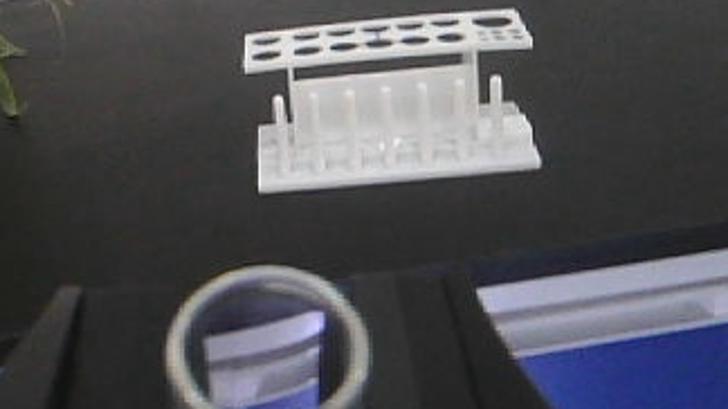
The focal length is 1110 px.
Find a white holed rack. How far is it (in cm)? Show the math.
Pixel: (410, 120)
Edge pixels: (384, 19), (399, 181)
Size in the image = sqrt((399 - 384)**2 + (181 - 19)**2) = 163 px
Actual size ~ 13.1 cm
Depth = focal length * actual size / size in the image = 1110 * 13.1 / 163 = 89.2 cm
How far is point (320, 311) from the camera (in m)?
0.10
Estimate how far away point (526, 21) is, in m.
1.13
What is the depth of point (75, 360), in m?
0.10
